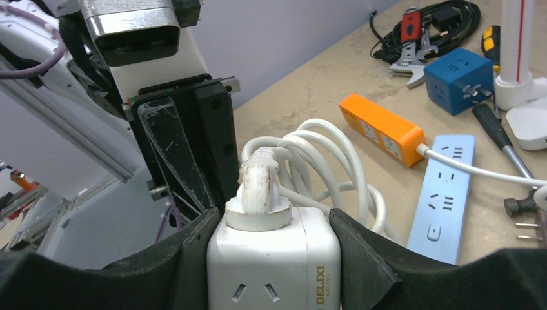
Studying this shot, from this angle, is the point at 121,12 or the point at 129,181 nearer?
the point at 121,12

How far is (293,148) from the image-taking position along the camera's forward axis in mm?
192

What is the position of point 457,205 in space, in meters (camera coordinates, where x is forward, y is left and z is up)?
(0.283, -0.182, -0.047)

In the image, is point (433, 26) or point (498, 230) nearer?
point (498, 230)

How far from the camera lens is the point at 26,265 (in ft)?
0.128

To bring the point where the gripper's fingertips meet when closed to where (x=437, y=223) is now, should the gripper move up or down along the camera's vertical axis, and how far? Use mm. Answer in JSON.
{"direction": "down", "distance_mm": 39}

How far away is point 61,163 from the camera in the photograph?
748mm

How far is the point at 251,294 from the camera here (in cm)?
11.4

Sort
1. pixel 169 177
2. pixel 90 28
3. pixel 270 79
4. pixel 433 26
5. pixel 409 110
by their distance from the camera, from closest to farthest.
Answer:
pixel 90 28 → pixel 169 177 → pixel 409 110 → pixel 433 26 → pixel 270 79

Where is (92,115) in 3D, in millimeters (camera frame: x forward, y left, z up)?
(676, 453, 104)

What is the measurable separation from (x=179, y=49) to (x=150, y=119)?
48 millimetres

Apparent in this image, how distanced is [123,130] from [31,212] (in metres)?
1.068

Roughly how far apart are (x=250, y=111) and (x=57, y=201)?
878mm

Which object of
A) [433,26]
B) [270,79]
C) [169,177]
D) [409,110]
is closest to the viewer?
[169,177]

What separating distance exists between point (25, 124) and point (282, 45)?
0.655 metres

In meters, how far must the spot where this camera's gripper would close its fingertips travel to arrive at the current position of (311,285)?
0.046

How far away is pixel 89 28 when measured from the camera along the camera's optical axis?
0.131 meters

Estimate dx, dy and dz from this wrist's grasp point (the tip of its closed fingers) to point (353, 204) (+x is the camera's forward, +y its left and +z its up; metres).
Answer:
(0.199, -0.094, -0.030)

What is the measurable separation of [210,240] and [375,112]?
1.136ft

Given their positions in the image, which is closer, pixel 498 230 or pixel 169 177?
pixel 169 177

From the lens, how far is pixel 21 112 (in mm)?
652

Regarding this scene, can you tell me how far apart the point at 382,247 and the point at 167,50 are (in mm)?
155

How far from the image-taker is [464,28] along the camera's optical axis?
1.588ft

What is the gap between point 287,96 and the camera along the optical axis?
0.657 metres

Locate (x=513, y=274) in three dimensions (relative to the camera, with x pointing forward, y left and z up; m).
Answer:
(0.040, -0.034, -0.017)

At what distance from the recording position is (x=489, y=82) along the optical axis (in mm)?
365

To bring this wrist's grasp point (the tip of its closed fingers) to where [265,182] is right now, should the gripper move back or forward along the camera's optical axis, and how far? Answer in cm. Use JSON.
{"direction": "back", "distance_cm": 1.9}
